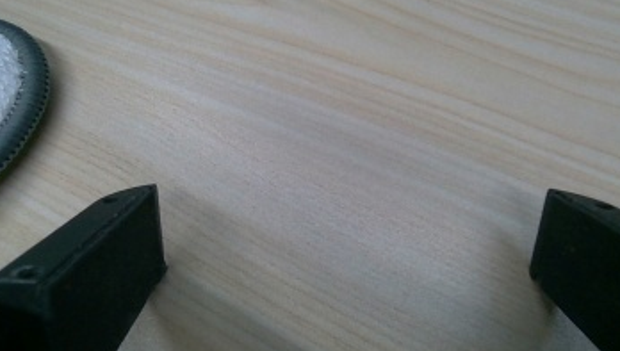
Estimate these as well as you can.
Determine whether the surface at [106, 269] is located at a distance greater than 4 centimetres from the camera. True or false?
true
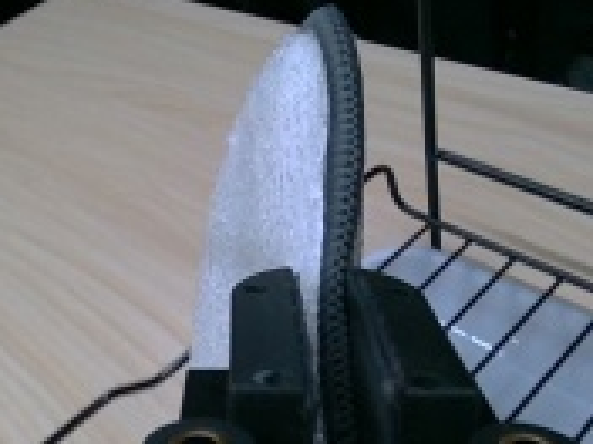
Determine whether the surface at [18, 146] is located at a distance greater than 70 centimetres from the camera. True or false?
false
